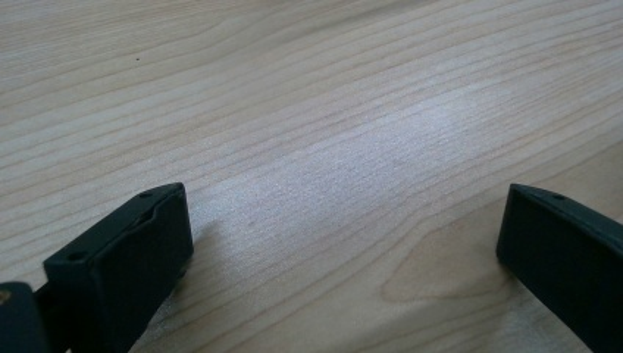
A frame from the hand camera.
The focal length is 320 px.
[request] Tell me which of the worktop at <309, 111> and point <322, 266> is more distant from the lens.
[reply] The worktop at <309, 111>
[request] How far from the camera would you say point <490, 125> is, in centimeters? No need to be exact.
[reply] 12 cm
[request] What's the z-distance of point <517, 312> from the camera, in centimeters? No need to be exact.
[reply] 9 cm
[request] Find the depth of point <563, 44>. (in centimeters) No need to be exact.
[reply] 14 cm
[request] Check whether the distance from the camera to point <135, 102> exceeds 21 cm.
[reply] No
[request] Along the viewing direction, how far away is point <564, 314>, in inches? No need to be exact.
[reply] 3 in
